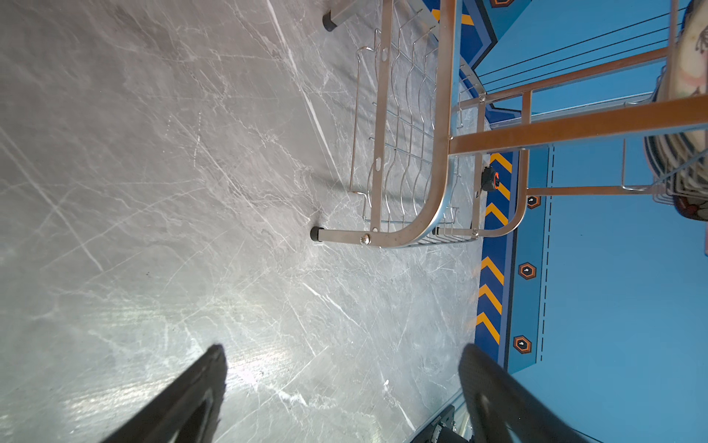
What's the z-distance of the point at 374,64 from the camera?
Answer:
13.8in
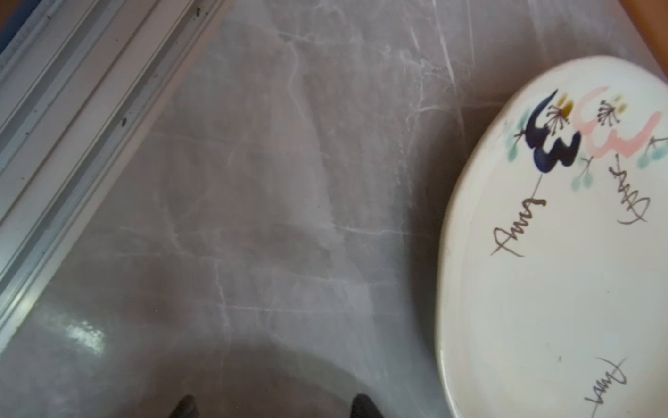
What's the z-distance of the point at 221,68 from the camera?
Answer:
4.5in
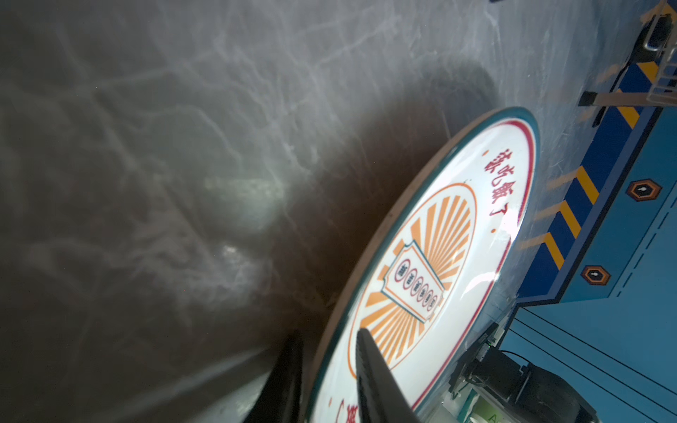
What's the z-distance of the point at 249,181 from the camera?
Answer:
2.4in
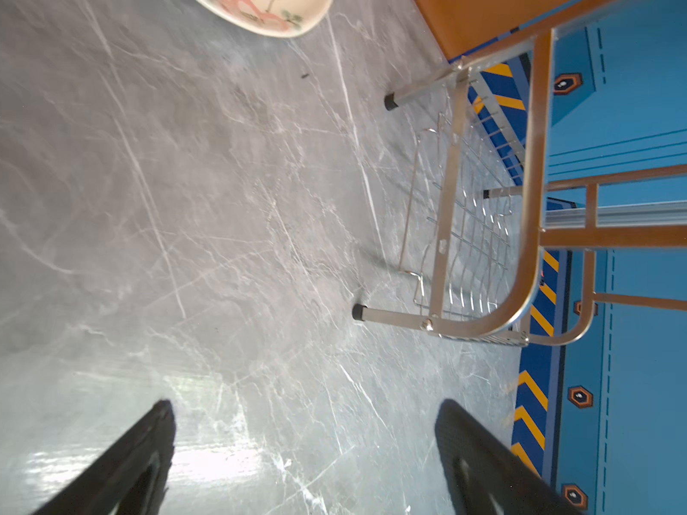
What's the z-distance of the point at 321,472 from the camera?
Answer:
11.0in
